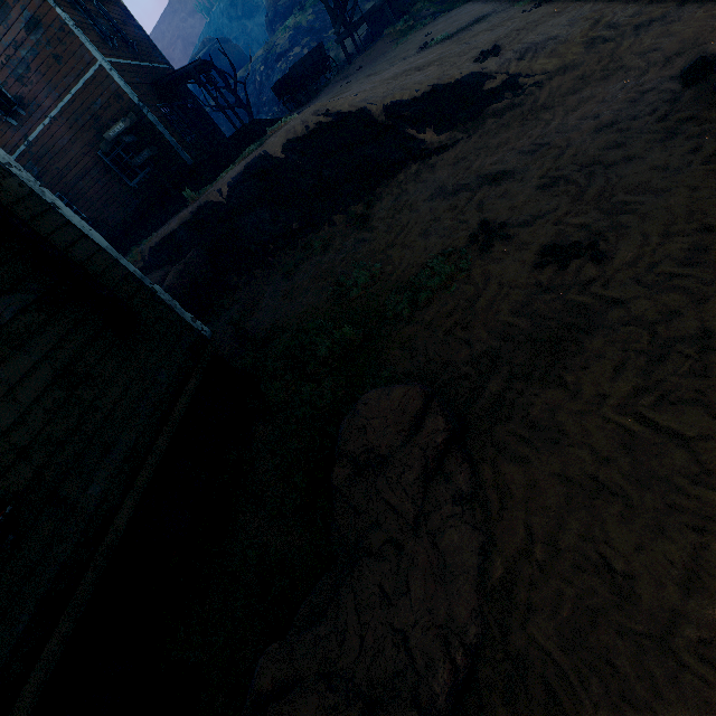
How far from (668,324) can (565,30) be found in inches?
338

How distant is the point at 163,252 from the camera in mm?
11805

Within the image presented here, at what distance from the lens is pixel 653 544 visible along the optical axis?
2.05 meters

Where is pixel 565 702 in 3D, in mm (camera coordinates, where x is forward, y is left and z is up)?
(1857, -1077, -1785)

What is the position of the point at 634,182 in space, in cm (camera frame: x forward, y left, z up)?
(414, -320, 202)

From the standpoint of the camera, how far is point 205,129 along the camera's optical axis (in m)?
18.2

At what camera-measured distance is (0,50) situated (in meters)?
12.4

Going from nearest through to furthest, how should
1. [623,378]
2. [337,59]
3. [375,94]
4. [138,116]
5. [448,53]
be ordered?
1. [623,378]
2. [375,94]
3. [448,53]
4. [138,116]
5. [337,59]

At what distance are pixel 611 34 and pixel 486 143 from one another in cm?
275

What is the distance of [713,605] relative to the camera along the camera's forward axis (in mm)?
1777

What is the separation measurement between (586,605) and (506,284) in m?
3.18

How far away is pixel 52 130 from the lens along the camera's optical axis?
13.8 m

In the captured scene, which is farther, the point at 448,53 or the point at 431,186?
the point at 448,53

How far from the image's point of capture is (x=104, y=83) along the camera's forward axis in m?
13.1

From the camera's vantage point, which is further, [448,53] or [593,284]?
[448,53]

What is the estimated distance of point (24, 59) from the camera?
495 inches

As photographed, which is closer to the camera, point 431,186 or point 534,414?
point 534,414

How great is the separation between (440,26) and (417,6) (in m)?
4.85

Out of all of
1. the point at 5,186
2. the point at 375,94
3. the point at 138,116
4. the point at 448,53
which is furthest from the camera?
the point at 138,116

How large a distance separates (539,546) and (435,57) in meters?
13.1

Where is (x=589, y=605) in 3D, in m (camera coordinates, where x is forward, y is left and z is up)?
(2.06, -1.33, -1.43)

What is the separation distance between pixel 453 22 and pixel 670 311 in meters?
16.3

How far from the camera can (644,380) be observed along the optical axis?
2670mm
